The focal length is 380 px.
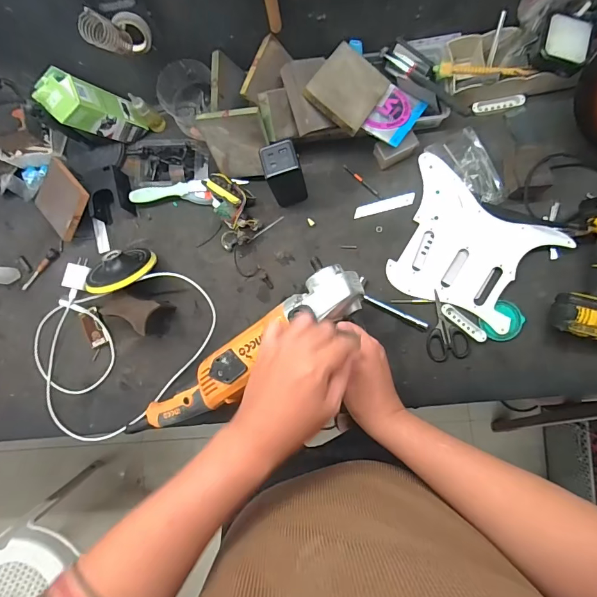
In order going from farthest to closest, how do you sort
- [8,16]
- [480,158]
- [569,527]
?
[480,158], [8,16], [569,527]

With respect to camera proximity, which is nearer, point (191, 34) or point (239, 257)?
point (191, 34)

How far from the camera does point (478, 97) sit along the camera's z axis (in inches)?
24.69

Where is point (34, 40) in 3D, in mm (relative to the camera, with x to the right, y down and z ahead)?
(-365, -357, 531)

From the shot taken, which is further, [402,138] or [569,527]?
[402,138]

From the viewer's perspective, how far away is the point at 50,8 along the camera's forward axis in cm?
49.3

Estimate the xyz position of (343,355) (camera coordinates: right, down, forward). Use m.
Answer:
(0.046, 0.058, 0.390)

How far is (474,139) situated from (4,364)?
91.7 centimetres

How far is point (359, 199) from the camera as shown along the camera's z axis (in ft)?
2.175

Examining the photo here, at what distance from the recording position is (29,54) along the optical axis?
549mm

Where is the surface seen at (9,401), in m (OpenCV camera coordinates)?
(-0.536, 0.190, 0.710)

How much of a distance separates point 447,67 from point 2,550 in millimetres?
1534

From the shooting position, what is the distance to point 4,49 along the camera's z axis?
1.800 feet

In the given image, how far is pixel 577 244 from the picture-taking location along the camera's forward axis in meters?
0.589

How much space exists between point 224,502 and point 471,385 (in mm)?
443

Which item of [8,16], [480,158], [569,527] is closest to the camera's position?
[569,527]

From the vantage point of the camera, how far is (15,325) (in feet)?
2.377

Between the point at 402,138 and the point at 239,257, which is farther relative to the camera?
the point at 239,257

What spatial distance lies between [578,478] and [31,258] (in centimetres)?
153.8

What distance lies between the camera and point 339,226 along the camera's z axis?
0.664 meters

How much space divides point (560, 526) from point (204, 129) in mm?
647

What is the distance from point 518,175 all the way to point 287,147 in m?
0.352

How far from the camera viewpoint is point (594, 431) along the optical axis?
1092mm
